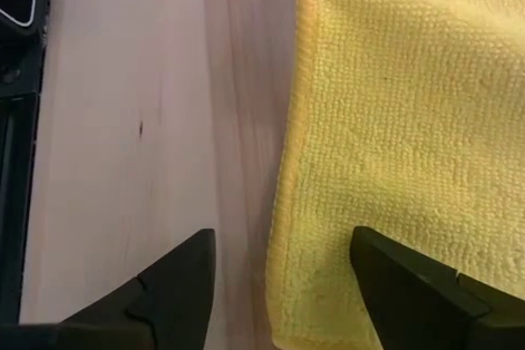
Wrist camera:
**Compute the distance between the fingertips and the yellow cloth near (451, 151). Reply in plain English.**
Measured from the fingertips, the yellow cloth near (451, 151) is 2.0 inches away.

